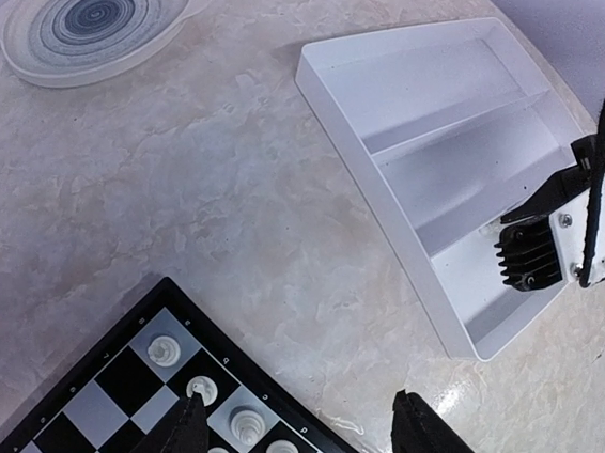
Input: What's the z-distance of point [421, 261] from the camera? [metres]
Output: 0.242 metres
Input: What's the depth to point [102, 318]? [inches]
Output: 8.4 inches
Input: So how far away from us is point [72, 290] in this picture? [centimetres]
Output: 21.5 centimetres
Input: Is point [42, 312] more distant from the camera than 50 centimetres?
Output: No
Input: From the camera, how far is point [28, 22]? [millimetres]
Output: 258 millimetres
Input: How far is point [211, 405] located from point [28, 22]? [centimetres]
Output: 37.2 centimetres
